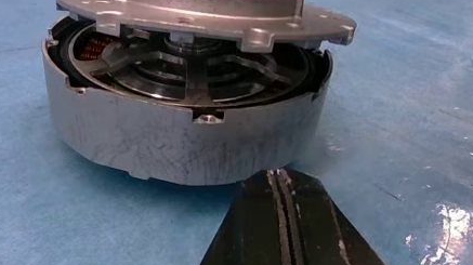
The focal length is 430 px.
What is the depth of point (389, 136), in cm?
17.3
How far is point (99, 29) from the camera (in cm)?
10.9
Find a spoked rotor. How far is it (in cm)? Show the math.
Position in the image: (182, 71)
Edge pixels: (43, 60), (326, 94)
Size in the image = sqrt((326 - 43)**2 + (94 - 60)**2) = 285 px
Physical size ~ 8.1 cm
Depth = focal length * physical size / size in the image = 430 * 8.1 / 285 = 12.2 cm
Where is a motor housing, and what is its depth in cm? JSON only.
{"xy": [178, 130], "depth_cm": 10.8}
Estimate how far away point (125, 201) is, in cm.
12.6
